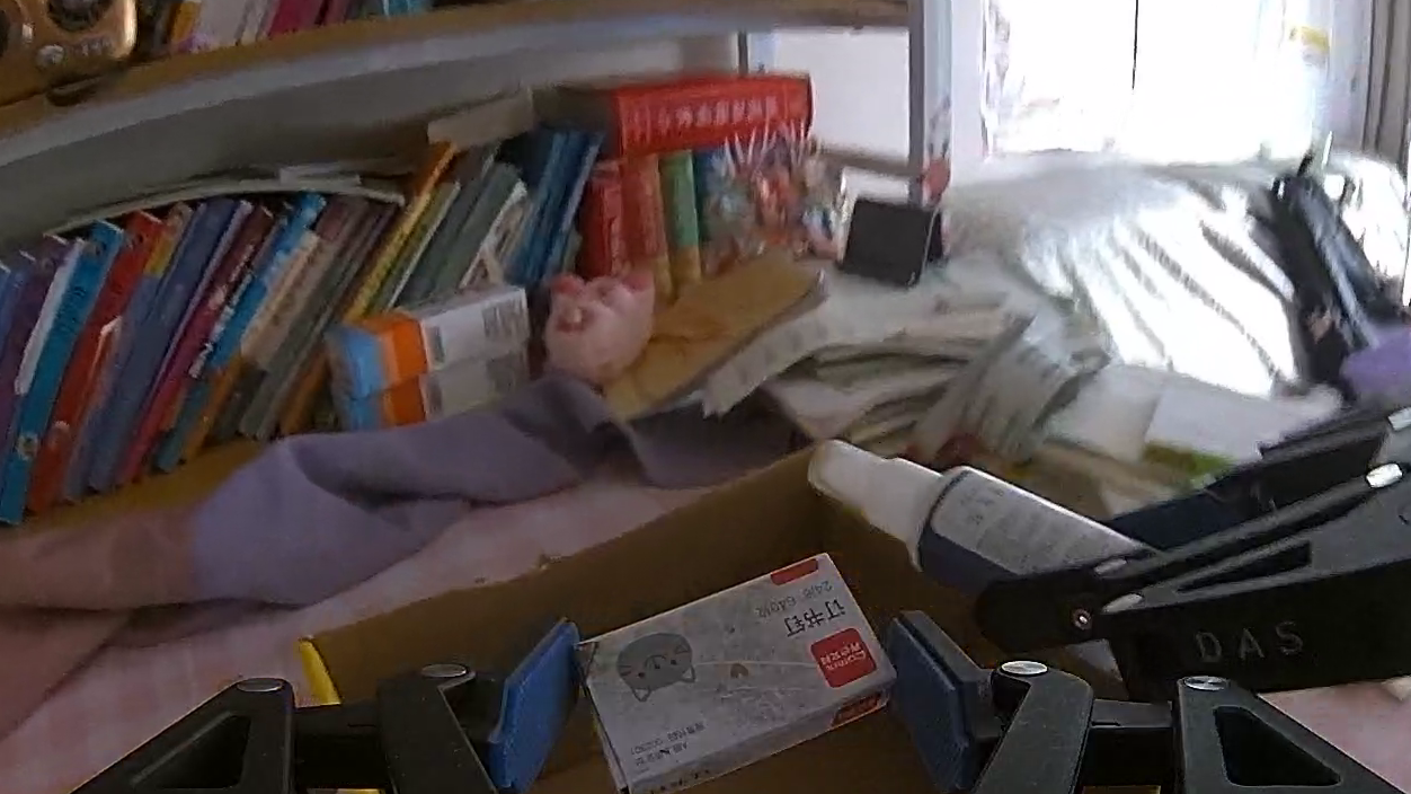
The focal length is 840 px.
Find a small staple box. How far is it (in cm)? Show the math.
Pixel: (735, 682)
Opposite edges: (596, 730), (872, 628)
Span in pixels = sqrt((872 - 596)^2 + (730 - 628)^2) = 294 px
Real span: about 5.2 cm
Distance = focal length * real span / span in pixels = 840 * 5.2 / 294 = 14.9 cm
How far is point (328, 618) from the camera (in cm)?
44.7
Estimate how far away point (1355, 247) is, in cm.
148.1
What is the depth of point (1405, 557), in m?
0.089
